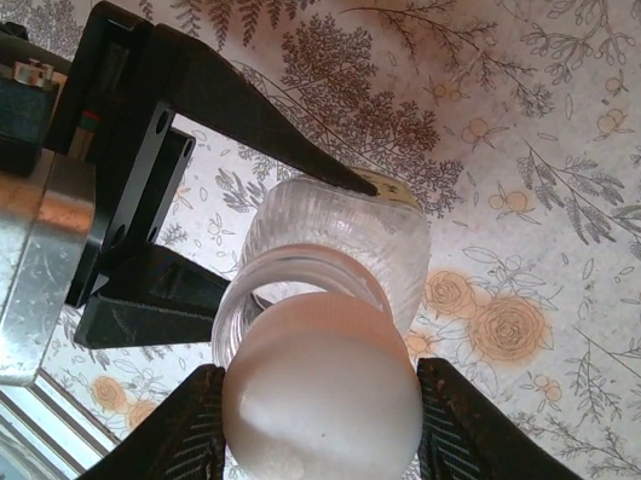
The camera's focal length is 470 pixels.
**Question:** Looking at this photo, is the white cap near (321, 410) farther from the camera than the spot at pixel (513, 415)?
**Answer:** No.

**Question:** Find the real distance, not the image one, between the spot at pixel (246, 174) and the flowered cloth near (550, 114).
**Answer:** ~182 mm.

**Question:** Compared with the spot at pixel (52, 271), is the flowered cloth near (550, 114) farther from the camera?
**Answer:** Yes.

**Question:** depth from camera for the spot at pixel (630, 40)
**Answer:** ~243 mm.

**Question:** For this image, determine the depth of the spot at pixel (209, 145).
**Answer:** ~304 mm.

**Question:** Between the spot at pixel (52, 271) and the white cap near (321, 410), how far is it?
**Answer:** ~57 mm.

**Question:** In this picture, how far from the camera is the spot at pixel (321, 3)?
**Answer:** ~272 mm.

